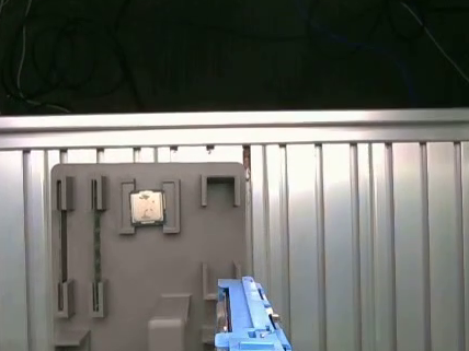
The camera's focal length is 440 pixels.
> I'm curious how wide the small square silver chip @ (145, 202) is. I need it in centimetres.
3.4
> Give me the range from the camera to the small square silver chip @ (145, 202). I need it in centimetres.
45.0
